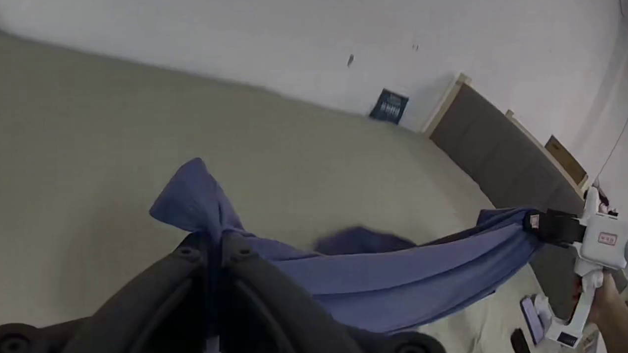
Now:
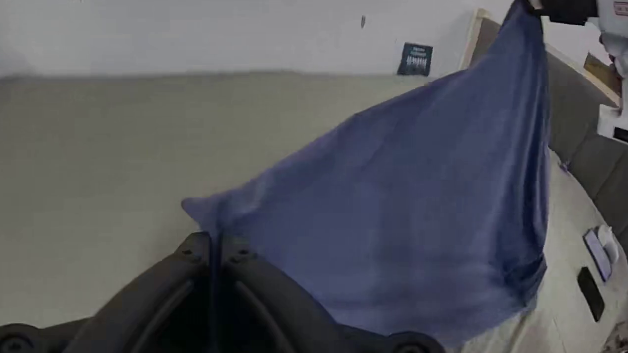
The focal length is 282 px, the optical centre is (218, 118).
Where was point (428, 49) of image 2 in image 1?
[403, 100]
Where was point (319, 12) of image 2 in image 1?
[311, 40]
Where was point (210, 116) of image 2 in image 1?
[184, 118]
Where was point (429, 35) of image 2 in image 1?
[407, 87]
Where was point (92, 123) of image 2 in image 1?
[59, 97]
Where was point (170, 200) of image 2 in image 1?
[131, 199]
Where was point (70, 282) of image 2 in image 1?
[10, 271]
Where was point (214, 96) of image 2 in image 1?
[190, 99]
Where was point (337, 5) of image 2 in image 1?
[330, 38]
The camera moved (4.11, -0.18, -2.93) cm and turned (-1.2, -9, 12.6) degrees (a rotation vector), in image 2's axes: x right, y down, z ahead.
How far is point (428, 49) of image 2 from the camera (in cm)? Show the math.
Same point in image 1: (403, 100)
Lens distortion: too large to triangulate
Depth ≈ 93.1 cm
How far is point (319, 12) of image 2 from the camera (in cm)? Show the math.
Same point in image 1: (311, 40)
Lens distortion: too large to triangulate
Depth ≈ 84.4 cm
